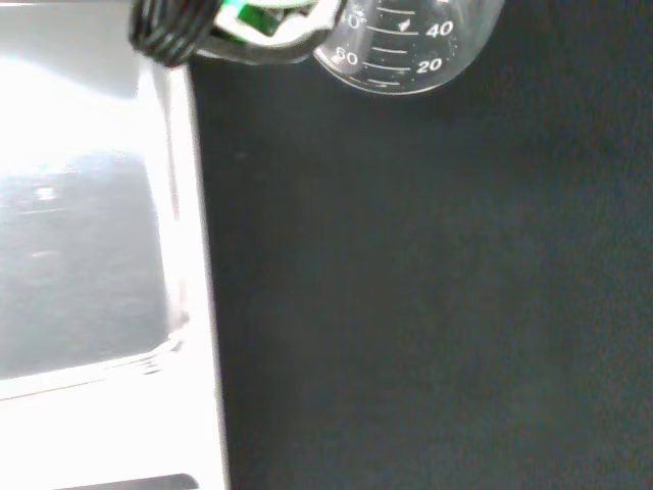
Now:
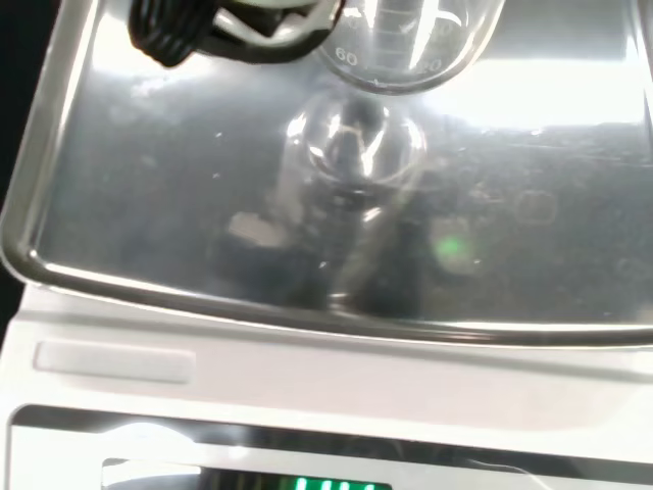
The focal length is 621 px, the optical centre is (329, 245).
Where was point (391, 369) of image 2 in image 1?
out of view
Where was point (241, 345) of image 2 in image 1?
out of view
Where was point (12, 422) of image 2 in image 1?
out of view
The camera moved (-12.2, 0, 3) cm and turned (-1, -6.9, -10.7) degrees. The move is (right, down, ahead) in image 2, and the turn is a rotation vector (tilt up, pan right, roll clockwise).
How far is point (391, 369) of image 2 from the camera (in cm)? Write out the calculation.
In image 1: out of view, so can't triangulate
Depth by eye ≈ 17.3 cm
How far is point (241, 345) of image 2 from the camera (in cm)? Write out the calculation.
In image 1: out of view, so can't triangulate
Depth by eye ≈ 17.2 cm
